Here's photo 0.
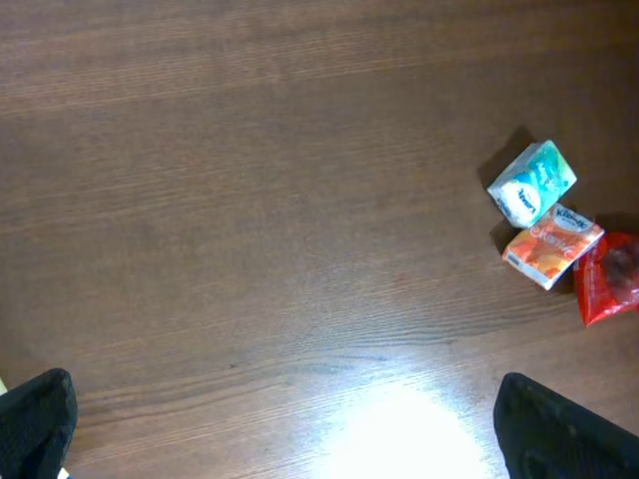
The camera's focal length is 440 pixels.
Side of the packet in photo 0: right.
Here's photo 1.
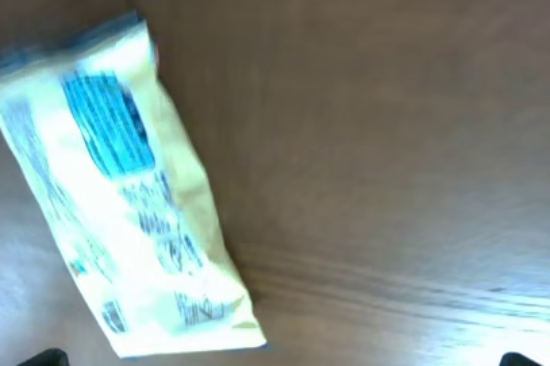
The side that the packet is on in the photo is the left.
